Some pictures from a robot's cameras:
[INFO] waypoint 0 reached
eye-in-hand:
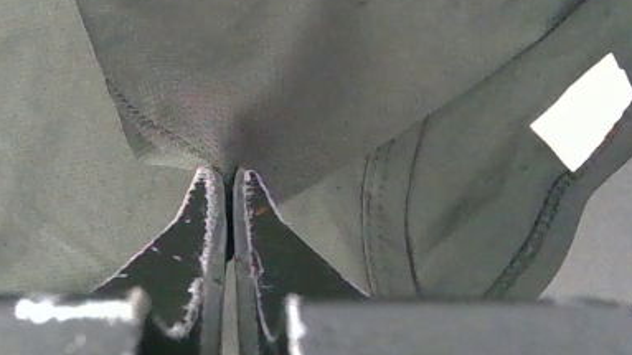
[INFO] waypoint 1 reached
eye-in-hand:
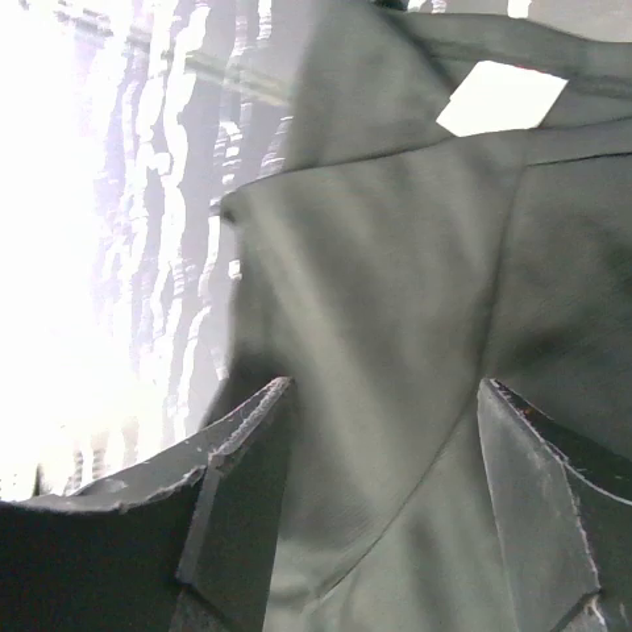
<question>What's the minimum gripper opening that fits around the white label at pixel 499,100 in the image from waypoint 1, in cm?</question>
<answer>1.9 cm.</answer>
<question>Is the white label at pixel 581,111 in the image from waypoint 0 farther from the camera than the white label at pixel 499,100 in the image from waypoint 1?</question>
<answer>Yes.</answer>
